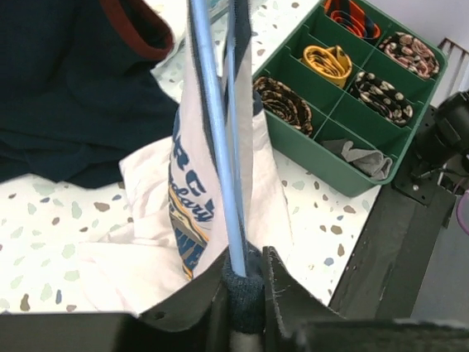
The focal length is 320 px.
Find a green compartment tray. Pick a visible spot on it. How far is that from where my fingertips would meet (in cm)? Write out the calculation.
Where the fingertips would meet: pixel (252, 250), depth ≈ 14.8 cm
Green compartment tray: pixel (294, 74), depth ≈ 51.2 cm
Forward = object depth - fingertip depth = 51.2 - 14.8 = 36.4 cm
Right of the fingertips ≈ 4.8 cm
Down from the fingertips ≈ -21.9 cm
Straight-line distance = √(forward² + right² + down²) = √(36.4² + 4.8² + (-21.9)²) = 42.8 cm
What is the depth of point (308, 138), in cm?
42.4
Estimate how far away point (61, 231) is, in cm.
39.9
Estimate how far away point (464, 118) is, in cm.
42.9
